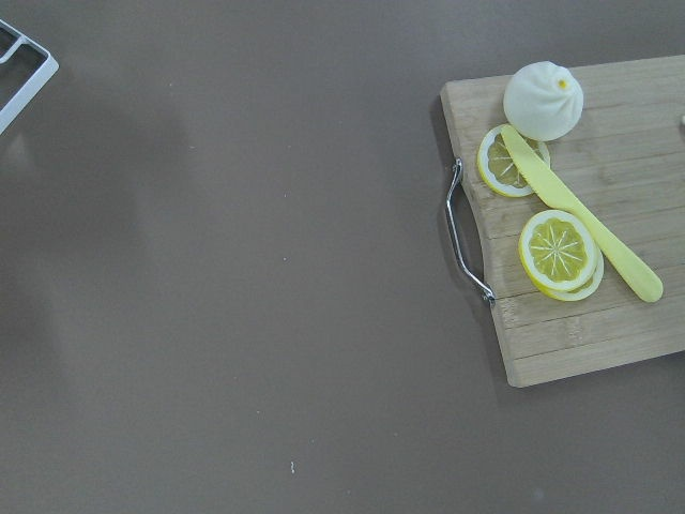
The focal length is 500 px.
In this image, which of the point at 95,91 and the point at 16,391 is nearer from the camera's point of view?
the point at 16,391

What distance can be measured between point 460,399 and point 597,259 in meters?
0.144

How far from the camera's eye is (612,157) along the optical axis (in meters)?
0.399

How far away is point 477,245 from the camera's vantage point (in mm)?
381

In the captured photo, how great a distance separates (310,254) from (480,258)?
0.129 metres

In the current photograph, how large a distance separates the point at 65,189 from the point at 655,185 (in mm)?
449

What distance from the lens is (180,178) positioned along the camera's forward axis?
14.26 inches

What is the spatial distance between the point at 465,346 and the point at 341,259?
0.361 ft

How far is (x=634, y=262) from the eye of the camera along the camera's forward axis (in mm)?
371

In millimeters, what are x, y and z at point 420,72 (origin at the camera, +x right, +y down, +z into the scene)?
(62, -152, 402)

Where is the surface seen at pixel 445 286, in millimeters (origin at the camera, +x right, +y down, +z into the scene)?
(77, 20, 371)

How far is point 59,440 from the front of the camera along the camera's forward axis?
0.319 m

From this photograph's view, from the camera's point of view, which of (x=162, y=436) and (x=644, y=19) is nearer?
(x=162, y=436)

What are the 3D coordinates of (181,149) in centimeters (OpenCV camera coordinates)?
(-11.9, -8.1, 36.7)

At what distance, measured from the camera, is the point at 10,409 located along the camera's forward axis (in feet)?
1.048

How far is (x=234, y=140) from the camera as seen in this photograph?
37.3 cm

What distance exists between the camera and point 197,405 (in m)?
0.333

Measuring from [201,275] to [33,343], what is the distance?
4.58 inches

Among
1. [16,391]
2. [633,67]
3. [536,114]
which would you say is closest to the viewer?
[16,391]

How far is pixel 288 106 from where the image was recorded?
1.256ft

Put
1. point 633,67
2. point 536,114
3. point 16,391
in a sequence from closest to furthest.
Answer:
point 16,391 < point 536,114 < point 633,67

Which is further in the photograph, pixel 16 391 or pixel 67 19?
pixel 67 19

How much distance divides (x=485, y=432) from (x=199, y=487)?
198mm
